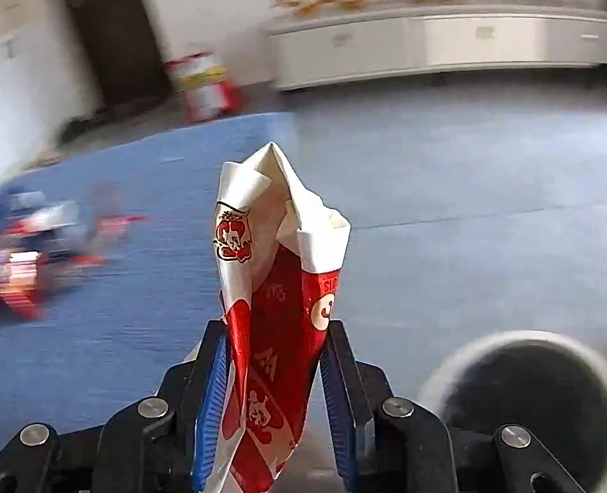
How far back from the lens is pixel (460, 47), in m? 1.427 m.
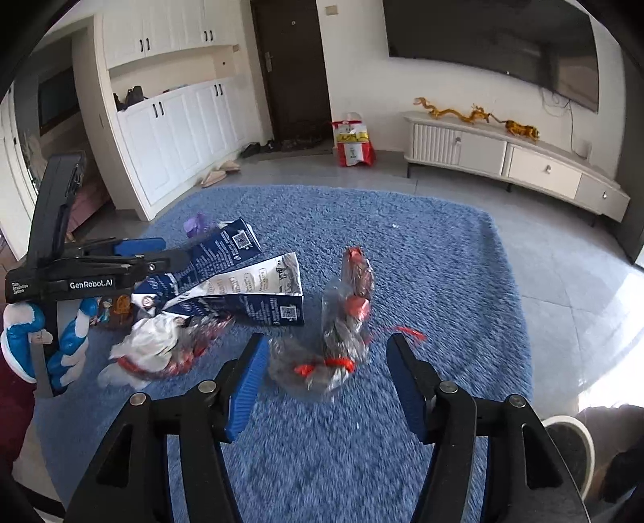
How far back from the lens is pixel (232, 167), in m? 1.954 m.
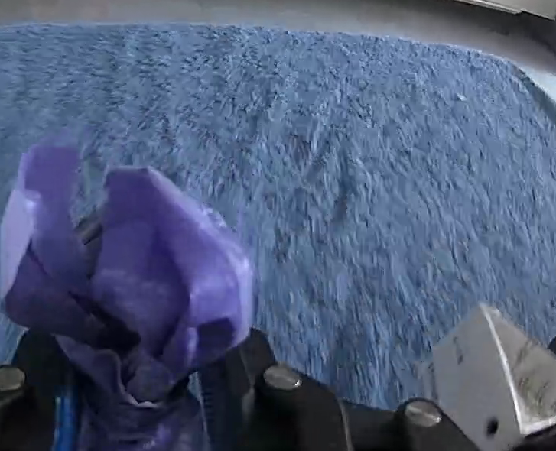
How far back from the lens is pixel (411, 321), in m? 0.222 m.
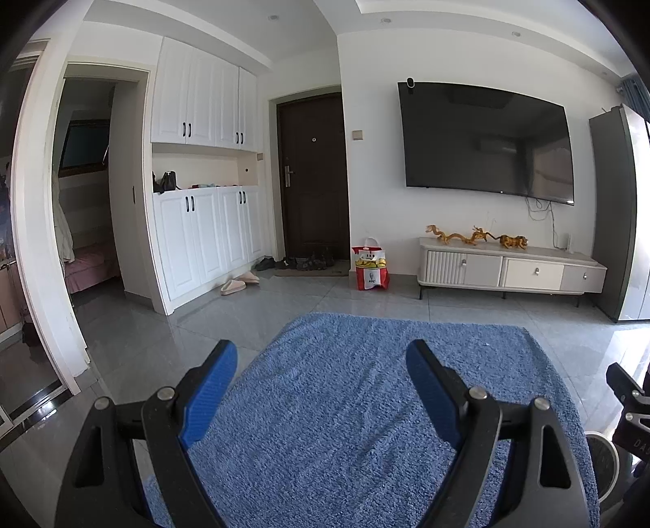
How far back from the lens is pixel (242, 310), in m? 1.782 m.
